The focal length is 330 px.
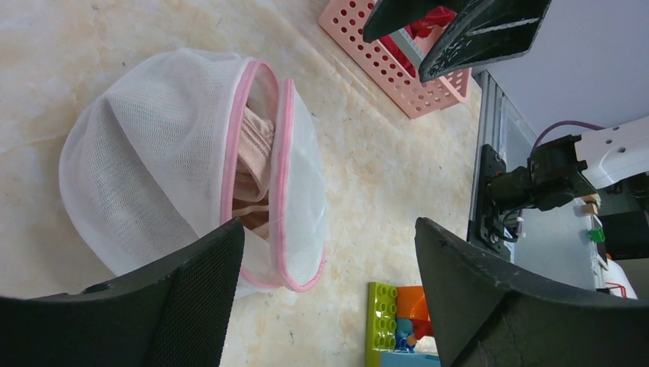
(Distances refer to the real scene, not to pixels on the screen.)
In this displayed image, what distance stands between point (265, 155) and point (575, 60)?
748 mm

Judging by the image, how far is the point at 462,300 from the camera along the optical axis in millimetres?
95

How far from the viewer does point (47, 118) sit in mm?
212

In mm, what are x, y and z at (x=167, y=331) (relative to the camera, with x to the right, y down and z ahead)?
(-39, 35, 78)

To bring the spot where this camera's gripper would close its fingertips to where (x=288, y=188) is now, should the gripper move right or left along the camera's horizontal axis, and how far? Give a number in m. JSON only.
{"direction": "left", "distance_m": 0.022}

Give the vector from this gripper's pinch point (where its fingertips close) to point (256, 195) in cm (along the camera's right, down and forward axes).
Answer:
(-3.9, -1.3, 2.6)

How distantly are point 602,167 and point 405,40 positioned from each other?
1.000 feet

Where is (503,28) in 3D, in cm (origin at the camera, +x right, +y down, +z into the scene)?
(11.0, -9.8, 20.8)

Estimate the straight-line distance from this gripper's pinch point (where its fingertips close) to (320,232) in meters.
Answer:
0.087

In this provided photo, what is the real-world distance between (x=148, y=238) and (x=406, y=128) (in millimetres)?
374

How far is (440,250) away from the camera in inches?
4.45

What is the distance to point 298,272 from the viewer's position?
8.65 inches

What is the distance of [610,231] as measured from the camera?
347.5 cm

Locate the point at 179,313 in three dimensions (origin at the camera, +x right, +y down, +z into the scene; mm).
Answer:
(-38, 33, 84)

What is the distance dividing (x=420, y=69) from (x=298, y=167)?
97 mm

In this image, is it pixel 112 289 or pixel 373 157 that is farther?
pixel 373 157

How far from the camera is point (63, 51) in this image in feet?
0.750

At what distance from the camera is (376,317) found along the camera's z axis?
0.330m

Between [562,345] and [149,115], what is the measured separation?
0.176 meters

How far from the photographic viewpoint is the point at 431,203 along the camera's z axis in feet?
1.511

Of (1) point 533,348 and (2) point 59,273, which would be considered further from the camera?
(2) point 59,273

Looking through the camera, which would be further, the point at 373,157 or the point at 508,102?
the point at 508,102

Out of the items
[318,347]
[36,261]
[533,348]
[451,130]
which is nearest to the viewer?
[533,348]

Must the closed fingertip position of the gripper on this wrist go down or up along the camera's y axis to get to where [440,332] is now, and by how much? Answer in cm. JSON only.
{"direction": "down", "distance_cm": 3.2}

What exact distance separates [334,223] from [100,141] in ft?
0.732

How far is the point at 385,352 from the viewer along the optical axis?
1.007 ft

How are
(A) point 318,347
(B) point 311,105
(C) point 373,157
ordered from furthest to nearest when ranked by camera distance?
(C) point 373,157 > (B) point 311,105 > (A) point 318,347
